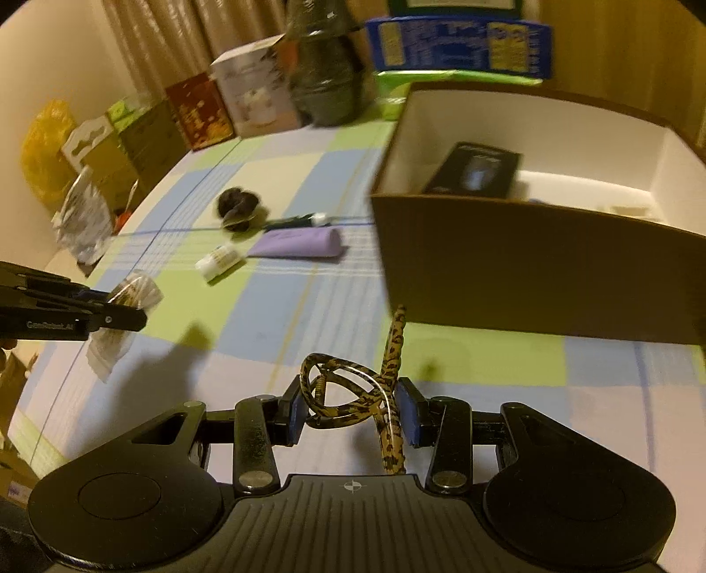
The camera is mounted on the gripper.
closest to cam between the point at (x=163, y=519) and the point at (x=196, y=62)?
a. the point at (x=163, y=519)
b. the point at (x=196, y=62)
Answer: a
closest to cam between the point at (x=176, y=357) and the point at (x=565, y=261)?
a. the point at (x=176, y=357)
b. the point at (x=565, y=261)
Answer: b
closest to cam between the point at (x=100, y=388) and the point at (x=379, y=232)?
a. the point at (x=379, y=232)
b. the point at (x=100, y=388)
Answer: a
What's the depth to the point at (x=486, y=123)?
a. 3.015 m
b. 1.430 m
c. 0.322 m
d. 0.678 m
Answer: c
